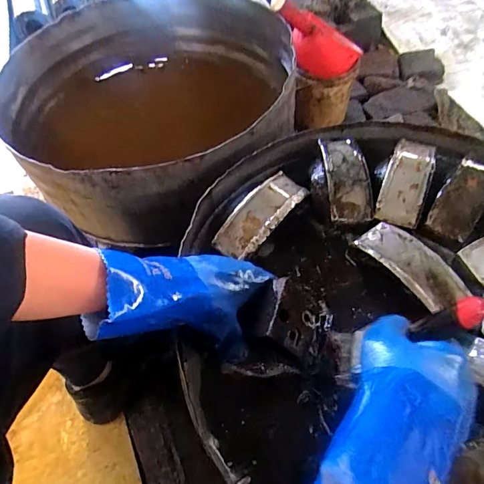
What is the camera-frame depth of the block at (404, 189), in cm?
57.2
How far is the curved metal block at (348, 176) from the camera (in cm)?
58.3
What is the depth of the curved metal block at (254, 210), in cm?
55.9
